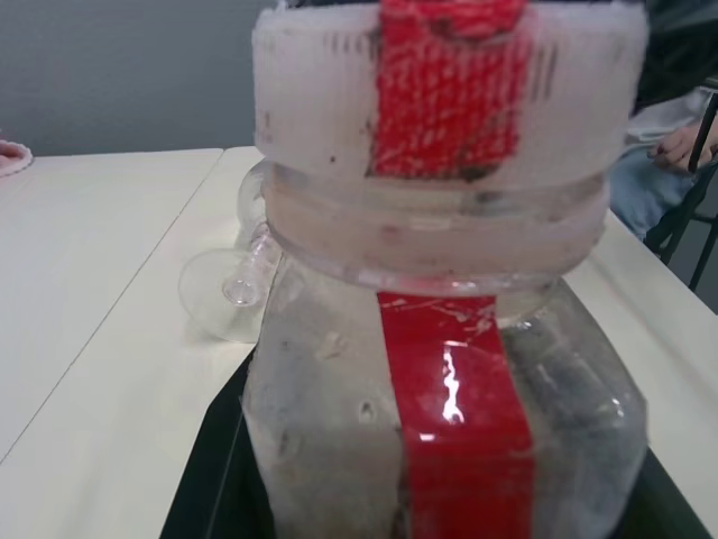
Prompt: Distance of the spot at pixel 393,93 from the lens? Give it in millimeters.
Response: 62 mm from the camera.

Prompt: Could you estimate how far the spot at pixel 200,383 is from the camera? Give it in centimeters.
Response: It's about 25.2 cm away.

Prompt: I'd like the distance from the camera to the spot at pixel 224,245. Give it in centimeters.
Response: The depth is 37.2 cm.

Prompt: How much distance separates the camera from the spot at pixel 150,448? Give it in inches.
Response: 8.6 in from the camera.

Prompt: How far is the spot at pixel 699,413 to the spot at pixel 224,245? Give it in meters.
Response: 0.335 m or so.

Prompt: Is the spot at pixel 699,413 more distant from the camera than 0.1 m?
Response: yes

